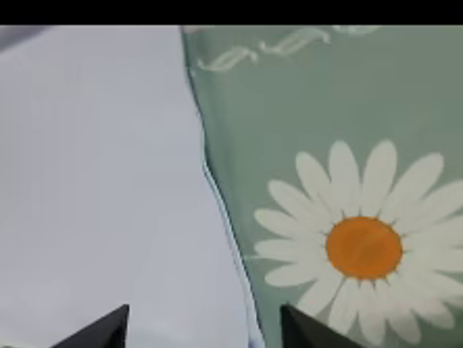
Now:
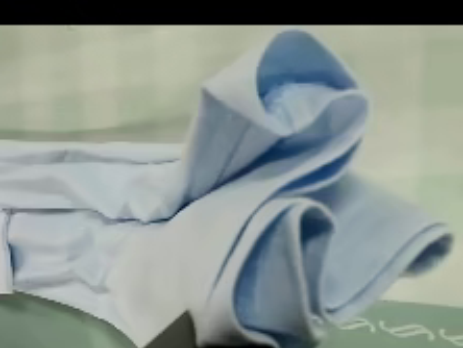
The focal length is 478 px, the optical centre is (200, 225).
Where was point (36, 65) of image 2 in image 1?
out of view
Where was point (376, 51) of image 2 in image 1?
out of view
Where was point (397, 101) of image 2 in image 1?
out of view
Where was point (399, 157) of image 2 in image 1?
out of view
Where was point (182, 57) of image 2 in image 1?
out of view
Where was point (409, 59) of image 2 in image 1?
out of view
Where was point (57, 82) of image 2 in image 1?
out of view
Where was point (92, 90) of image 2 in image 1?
out of view
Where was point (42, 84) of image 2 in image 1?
out of view
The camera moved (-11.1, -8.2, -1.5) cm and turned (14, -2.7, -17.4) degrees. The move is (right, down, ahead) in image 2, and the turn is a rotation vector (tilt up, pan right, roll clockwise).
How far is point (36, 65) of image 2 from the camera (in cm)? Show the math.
In image 1: out of view, so can't triangulate
Depth by eye ≈ 44.5 cm
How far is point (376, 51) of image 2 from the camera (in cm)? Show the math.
In image 1: out of view, so can't triangulate
Depth by eye ≈ 29.2 cm
